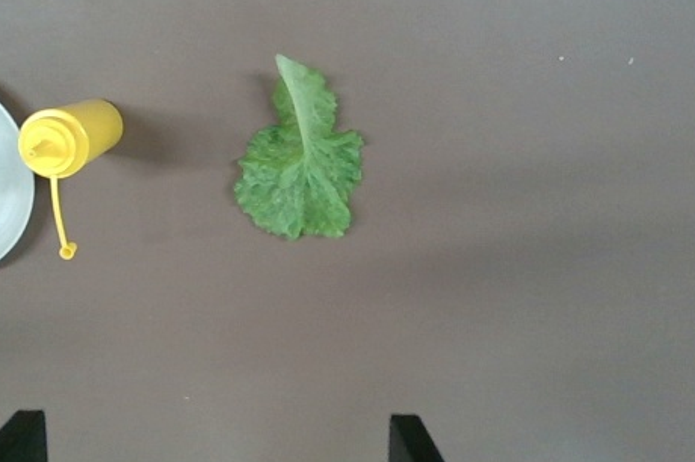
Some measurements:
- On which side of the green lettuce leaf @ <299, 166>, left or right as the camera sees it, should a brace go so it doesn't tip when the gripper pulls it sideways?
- left
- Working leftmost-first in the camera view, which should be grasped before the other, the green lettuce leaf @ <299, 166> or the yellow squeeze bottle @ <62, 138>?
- the yellow squeeze bottle
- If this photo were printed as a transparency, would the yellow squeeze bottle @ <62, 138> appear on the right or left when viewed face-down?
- right
